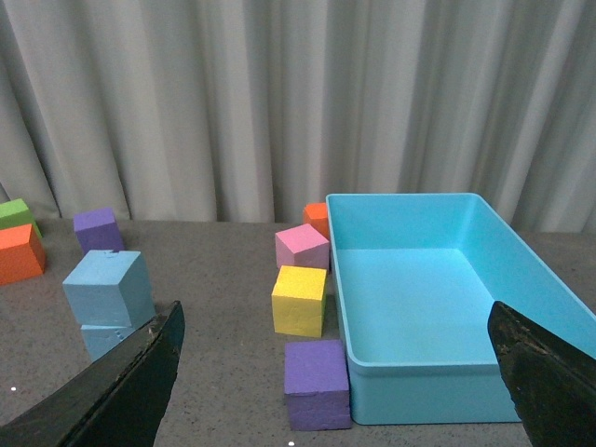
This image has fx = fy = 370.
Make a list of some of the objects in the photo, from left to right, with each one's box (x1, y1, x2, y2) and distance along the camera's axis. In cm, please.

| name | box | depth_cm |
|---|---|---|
| orange cube | [0, 224, 46, 285] | 55.0 |
| green cube | [0, 198, 42, 237] | 62.3 |
| light blue cube | [63, 251, 156, 329] | 37.3 |
| purple cube | [74, 208, 125, 254] | 58.7 |
| light blue cube | [81, 325, 135, 361] | 40.4 |
| yellow cube | [272, 265, 327, 338] | 43.3 |
| pink cube | [276, 224, 330, 270] | 52.4 |
| purple cube | [284, 340, 352, 431] | 33.4 |
| orange cube | [303, 202, 331, 240] | 60.8 |
| light blue bin | [327, 194, 596, 425] | 56.0 |

